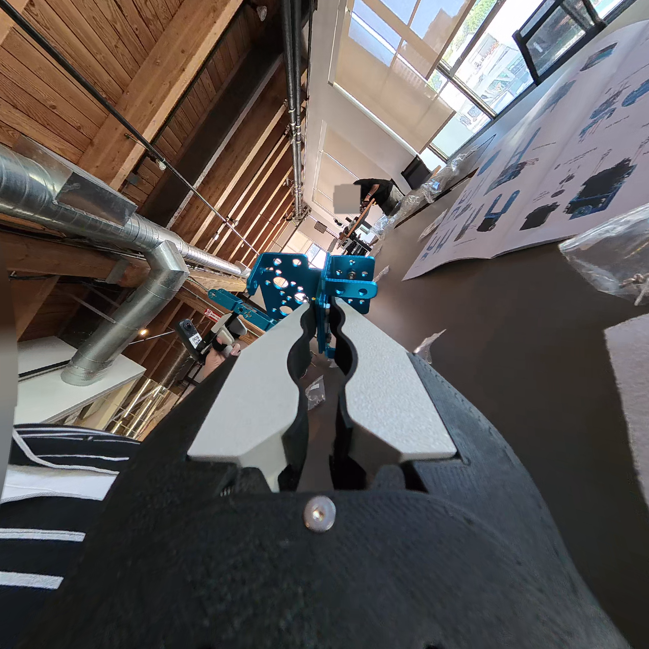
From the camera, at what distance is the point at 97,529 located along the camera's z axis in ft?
0.18

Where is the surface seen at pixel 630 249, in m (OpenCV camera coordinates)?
(0.137, -0.034, 0.122)

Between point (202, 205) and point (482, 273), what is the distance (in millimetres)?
5143

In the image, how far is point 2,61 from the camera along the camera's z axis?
164.7 cm

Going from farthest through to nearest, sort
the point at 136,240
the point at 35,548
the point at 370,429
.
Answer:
the point at 136,240
the point at 35,548
the point at 370,429

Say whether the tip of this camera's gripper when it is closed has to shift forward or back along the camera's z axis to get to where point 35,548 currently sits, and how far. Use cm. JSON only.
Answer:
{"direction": "forward", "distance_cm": 6.8}

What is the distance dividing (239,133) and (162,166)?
2.08 metres

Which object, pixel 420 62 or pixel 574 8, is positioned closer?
pixel 574 8

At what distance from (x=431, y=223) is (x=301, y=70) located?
5520 mm

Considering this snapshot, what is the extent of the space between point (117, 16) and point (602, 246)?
11.108ft

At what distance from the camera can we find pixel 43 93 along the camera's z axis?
191.8 centimetres

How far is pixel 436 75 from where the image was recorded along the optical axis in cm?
364.9

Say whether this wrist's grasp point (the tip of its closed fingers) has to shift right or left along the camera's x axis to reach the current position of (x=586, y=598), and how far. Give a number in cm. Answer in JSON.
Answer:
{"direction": "right", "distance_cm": 4.3}

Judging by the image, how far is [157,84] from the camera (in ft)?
7.96

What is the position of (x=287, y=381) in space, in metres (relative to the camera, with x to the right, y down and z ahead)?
(-0.011, 0.018, 0.084)

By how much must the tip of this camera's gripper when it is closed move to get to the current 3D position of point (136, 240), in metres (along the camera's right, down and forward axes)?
(-1.827, -0.802, 2.490)

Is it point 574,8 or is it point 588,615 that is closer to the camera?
point 588,615

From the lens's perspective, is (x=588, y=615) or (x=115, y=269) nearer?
(x=588, y=615)

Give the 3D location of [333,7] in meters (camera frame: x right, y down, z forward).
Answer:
(0.116, -3.965, 3.403)

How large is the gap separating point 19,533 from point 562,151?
1.904 ft

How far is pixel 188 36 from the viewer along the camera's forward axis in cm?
241.1

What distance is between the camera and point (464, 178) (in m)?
0.52

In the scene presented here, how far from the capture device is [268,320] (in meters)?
0.61

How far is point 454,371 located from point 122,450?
40.7 cm

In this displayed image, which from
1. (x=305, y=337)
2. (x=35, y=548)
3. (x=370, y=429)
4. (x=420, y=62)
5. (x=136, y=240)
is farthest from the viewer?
(x=420, y=62)

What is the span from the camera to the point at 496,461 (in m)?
0.06

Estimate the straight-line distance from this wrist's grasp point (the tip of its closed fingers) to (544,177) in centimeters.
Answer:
26.0
